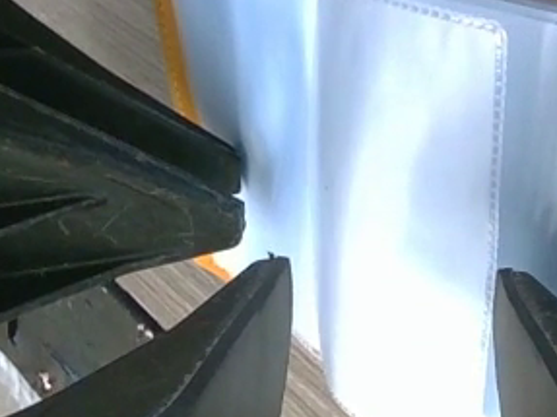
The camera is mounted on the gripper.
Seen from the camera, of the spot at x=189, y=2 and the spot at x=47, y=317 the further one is the spot at x=47, y=317.
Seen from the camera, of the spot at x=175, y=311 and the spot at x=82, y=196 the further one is the spot at x=175, y=311.
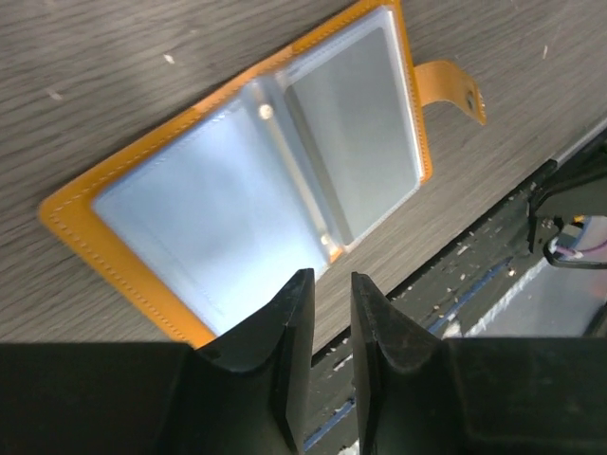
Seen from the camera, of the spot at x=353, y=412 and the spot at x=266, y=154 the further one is the spot at x=353, y=412.
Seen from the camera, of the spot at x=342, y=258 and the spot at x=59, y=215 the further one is the spot at x=342, y=258.
